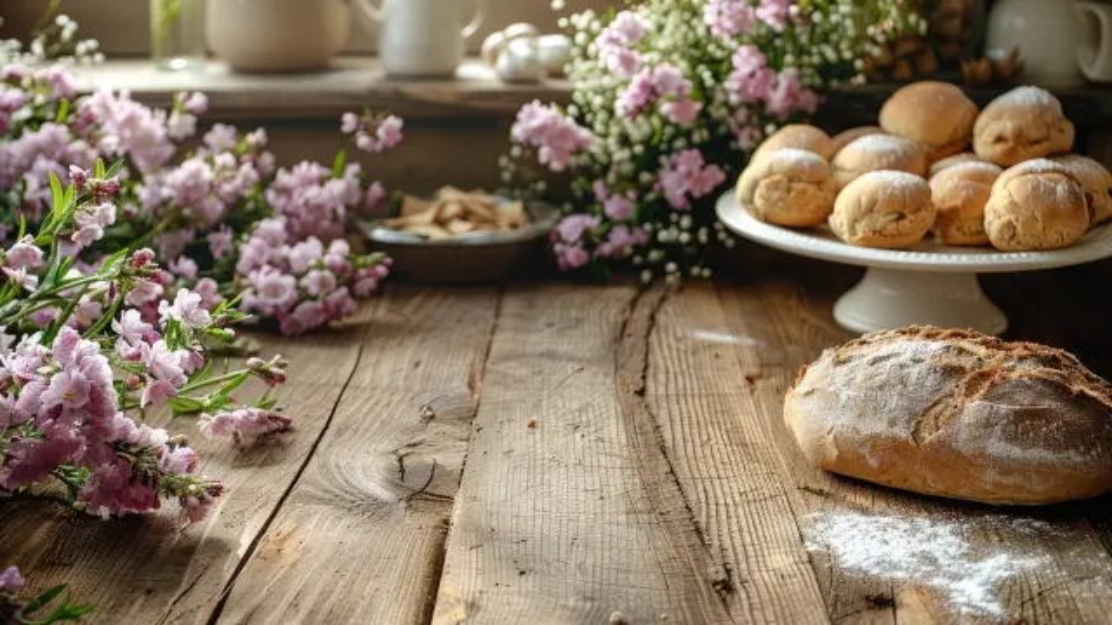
| the gray bowl z distance from camera | 5.7 ft |
| range to the bread roll @ <883, 210> | 4.9 ft |
| the cake stand base z distance from camera | 5.2 ft |
| closest between the spot at pixel <436, 268> and the spot at pixel <640, 483> | the spot at pixel <640, 483> |
